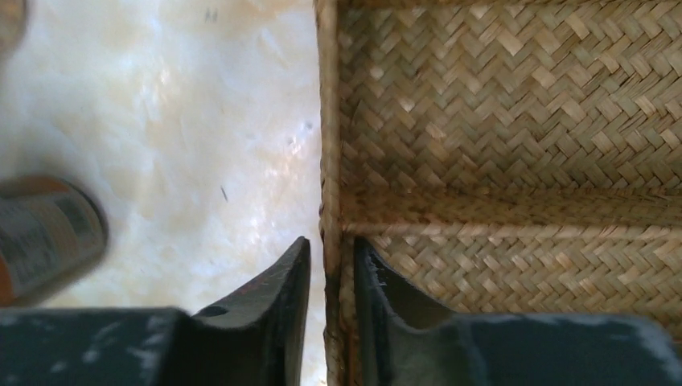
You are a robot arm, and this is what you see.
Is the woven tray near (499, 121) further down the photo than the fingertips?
No.

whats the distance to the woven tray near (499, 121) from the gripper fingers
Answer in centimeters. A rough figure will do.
10cm.

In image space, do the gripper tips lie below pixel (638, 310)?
No.

